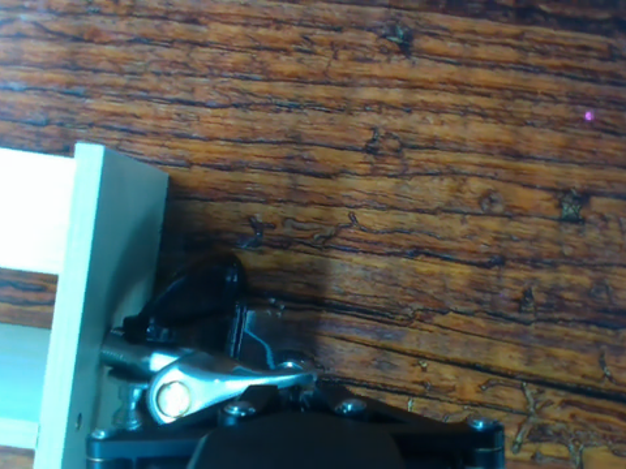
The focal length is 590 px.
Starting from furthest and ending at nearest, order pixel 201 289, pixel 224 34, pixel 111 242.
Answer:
1. pixel 224 34
2. pixel 201 289
3. pixel 111 242

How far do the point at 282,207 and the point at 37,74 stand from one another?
0.194 metres

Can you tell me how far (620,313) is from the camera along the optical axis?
0.448 meters

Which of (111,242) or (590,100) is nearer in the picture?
(111,242)

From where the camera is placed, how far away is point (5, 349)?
0.352 metres

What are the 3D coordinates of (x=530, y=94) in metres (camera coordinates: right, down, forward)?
(0.160, -0.104, 0.437)

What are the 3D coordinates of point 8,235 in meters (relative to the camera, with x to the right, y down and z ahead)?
(-0.210, 0.000, 0.407)

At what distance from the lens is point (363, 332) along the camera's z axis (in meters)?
0.433

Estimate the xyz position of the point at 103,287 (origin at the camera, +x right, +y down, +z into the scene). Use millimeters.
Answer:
(-100, 25, 281)

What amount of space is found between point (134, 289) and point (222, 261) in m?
0.055

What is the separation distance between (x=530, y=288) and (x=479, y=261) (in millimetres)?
44

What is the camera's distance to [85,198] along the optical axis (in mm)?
249

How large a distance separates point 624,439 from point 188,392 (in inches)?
14.38

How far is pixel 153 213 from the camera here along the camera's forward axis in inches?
14.91

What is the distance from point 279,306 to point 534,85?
24.8cm

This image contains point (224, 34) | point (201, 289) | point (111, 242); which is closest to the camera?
point (111, 242)

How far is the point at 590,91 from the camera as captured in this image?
1.446 ft

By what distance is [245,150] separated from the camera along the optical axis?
42.2 centimetres

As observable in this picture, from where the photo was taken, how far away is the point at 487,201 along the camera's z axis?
437 millimetres

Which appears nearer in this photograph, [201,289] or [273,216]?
[201,289]

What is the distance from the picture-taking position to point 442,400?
43.9 cm

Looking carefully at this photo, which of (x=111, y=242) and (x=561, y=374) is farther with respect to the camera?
(x=561, y=374)

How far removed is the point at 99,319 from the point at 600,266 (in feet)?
1.172
